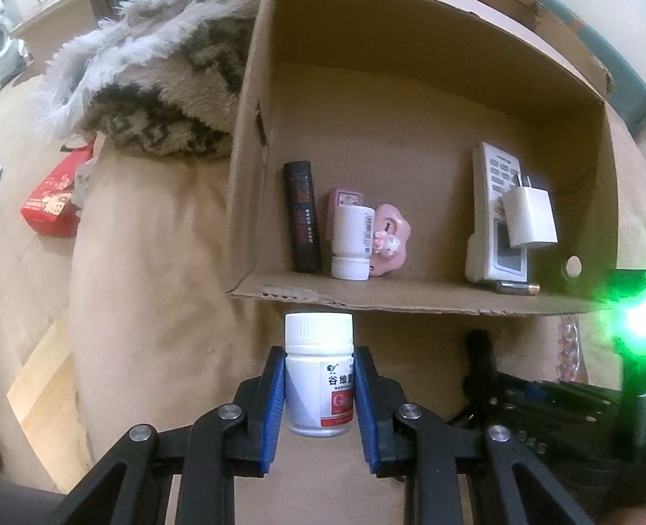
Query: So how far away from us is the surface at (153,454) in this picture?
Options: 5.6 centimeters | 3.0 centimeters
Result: 5.6 centimeters
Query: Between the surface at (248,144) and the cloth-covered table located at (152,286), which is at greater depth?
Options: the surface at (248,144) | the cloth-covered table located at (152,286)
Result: the cloth-covered table located at (152,286)
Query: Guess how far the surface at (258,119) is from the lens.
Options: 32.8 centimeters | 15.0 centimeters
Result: 15.0 centimeters
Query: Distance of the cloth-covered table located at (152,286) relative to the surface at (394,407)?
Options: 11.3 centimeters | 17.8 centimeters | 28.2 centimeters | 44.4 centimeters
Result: 17.8 centimeters
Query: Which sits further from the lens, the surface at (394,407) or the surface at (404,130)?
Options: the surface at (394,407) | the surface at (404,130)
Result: the surface at (404,130)
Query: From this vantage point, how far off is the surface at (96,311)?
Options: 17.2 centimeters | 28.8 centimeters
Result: 17.2 centimeters
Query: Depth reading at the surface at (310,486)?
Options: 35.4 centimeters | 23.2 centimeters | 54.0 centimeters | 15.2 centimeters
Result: 15.2 centimeters
